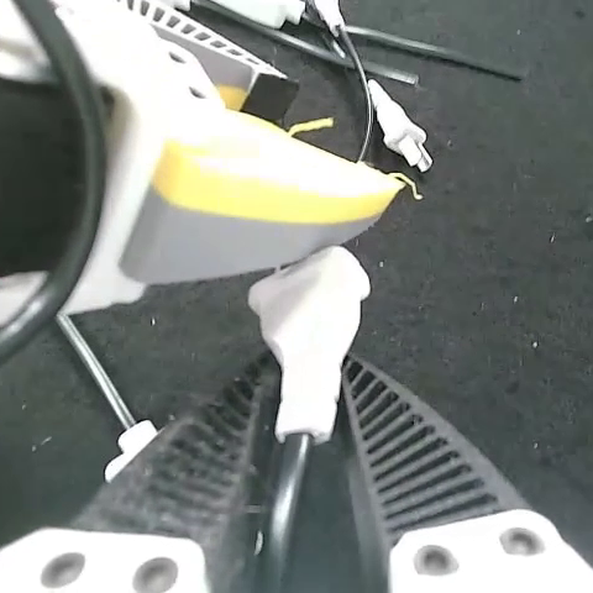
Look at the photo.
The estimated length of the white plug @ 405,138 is 0.04 m.
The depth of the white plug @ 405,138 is 0.27 m.
